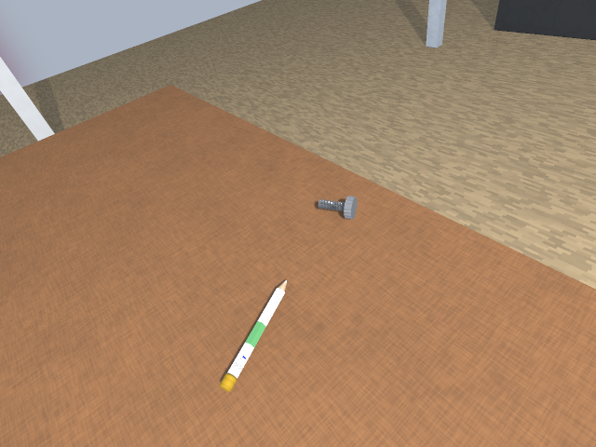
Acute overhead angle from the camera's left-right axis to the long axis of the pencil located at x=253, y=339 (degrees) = 65
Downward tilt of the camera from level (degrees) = 42
